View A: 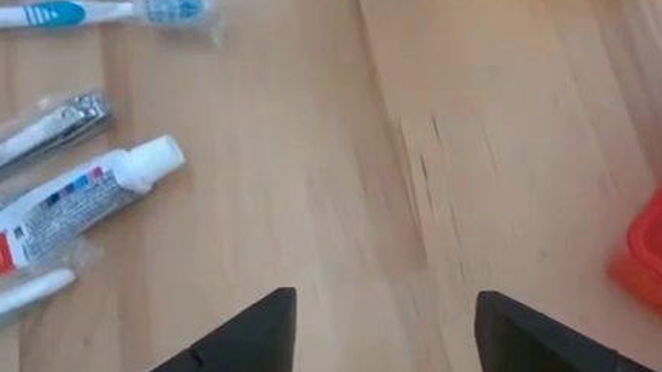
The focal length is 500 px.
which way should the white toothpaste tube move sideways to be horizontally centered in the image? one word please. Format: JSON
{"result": "right"}
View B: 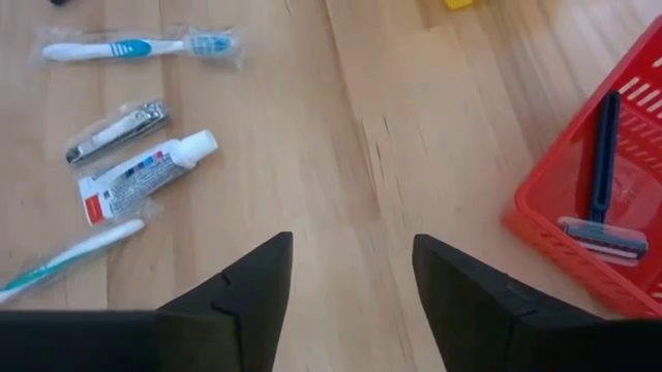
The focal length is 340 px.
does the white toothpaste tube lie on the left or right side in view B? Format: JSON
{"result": "left"}
